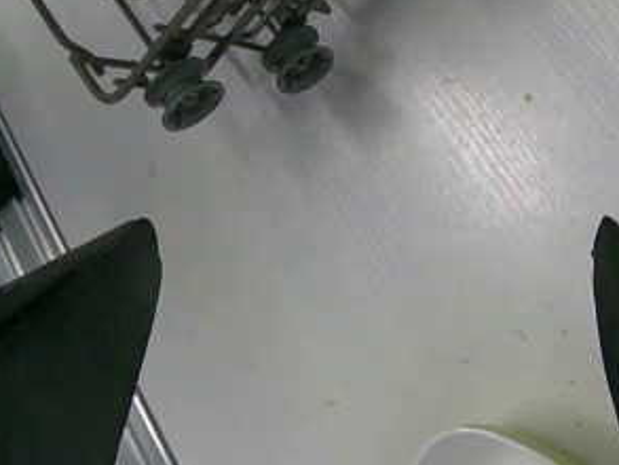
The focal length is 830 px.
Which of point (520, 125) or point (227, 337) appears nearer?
point (520, 125)

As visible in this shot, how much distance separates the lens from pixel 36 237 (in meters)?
0.534

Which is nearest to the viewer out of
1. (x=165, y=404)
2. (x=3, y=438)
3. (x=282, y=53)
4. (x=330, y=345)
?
(x=3, y=438)

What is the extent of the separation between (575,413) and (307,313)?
14.0 cm

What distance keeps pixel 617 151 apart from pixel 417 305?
118mm

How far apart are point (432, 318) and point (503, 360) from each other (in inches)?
1.51

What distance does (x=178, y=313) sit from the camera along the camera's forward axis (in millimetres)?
476

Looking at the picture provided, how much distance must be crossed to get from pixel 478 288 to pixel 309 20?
0.512ft

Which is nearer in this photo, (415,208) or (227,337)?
(415,208)

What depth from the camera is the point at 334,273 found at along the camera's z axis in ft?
1.361

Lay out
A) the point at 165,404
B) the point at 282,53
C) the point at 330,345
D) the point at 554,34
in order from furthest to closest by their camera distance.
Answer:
the point at 165,404, the point at 330,345, the point at 282,53, the point at 554,34

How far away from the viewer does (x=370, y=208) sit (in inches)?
15.76

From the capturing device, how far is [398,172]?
0.390 metres

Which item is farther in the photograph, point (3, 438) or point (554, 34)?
point (554, 34)

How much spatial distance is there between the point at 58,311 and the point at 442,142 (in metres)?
0.283

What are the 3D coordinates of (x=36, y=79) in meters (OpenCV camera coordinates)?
(-0.168, -0.096, 0.527)

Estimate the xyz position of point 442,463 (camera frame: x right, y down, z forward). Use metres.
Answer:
(0.055, 0.094, 0.348)

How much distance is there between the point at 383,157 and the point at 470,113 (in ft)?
0.162

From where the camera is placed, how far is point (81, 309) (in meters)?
0.120

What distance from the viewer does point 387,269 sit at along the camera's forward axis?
0.398 metres

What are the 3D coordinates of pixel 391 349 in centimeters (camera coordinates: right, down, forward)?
(4.0, 5.5, 40.0)

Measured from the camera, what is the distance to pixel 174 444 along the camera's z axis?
1.592 feet

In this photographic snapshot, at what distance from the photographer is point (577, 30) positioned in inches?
13.18
